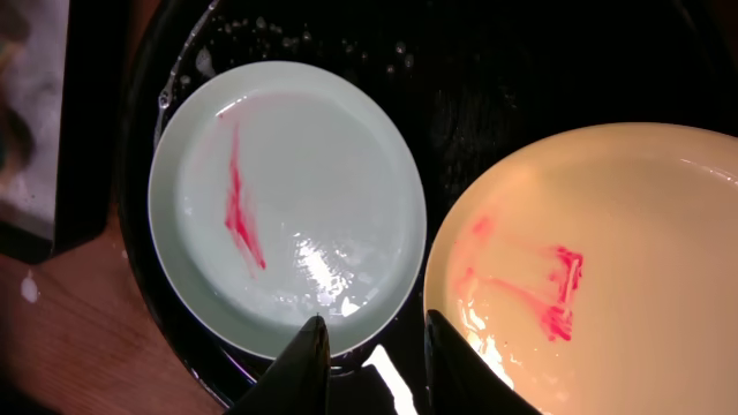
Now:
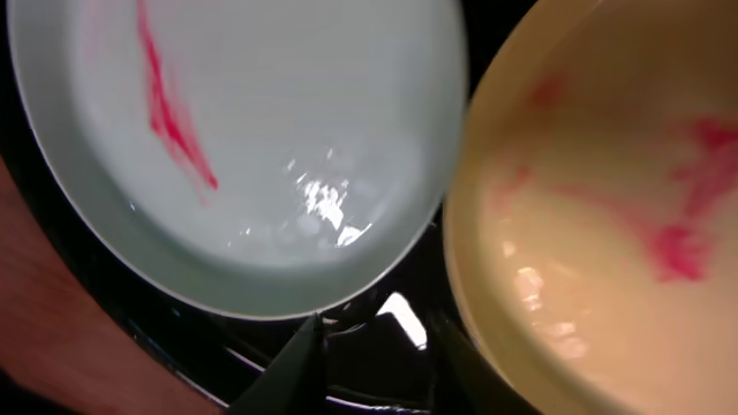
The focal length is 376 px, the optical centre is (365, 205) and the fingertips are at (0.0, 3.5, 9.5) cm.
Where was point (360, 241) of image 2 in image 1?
[358, 313]
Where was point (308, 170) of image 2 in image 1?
[328, 263]
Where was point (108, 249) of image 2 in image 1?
[183, 303]
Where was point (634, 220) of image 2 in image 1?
[532, 303]
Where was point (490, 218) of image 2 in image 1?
[450, 299]
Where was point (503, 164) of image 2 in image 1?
[458, 266]
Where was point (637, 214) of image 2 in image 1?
[533, 300]
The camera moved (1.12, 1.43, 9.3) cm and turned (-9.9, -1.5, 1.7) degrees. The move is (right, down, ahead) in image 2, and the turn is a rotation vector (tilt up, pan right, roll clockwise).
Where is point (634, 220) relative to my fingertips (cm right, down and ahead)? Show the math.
In image 1: (532, 303)
Lens distortion: small
Corrected for the turn = (532, 303) rotated by (9.9, 1.5, -1.7) degrees = (541, 232)
Shift in x = 541 − 634 = -93 px
Pixels from centre = 541 − 365 = 176 px
Depth = (focal length × move right − pixels from centre × move ahead) ÷ shift = (376 × 1.12 − 176 × 9.3) ÷ (-93) = (421.12 − 1636.8) ÷ (-93) = -1215.68 ÷ (-93) = 13.1 cm
Right of the camera = (x − centre x) × depth ÷ focal length = (634 − 365) × 13.1 ÷ 376 = 9.4 cm
Down from the camera = (y − centre y) × depth ÷ focal length = (220 − 205) × 13.1 ÷ 376 = 0.5 cm
Offset = (right, down, depth) − fingertips = (9.4, 0.5, 13.1) − (0.0, 3.5, 9.5) = (9.4, -3.0, 3.6) cm
Between the fingers? no
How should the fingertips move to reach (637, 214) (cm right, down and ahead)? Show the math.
In image 1: (533, 300)
Lens distortion: small
Corrected for the turn = (533, 300) rotated by (9.9, 1.5, -1.7) degrees = (542, 229)
Shift in x = 542 − 637 = -95 px
Pixels from centre = 542 − 365 = 177 px
Depth = (focal length × move right − pixels from centre × move ahead) ÷ shift = (376 × 1.12 − 177 × 9.3) ÷ (-95) = (421.12 − 1646.1) ÷ (-95) = -1224.98 ÷ (-95) = 12.9 cm
Right of the camera = (x − centre x) × depth ÷ focal length = (637 − 365) × 12.9 ÷ 376 = 9.3 cm
Down from the camera = (y − centre y) × depth ÷ focal length = (214 − 205) × 12.9 ÷ 376 = 0.3 cm
Offset = (right, down, depth) − fingertips = (9.3, 0.3, 12.9) − (0.0, 3.5, 9.5) = (9.3, -3.2, 3.4) cm
Between the fingers? no
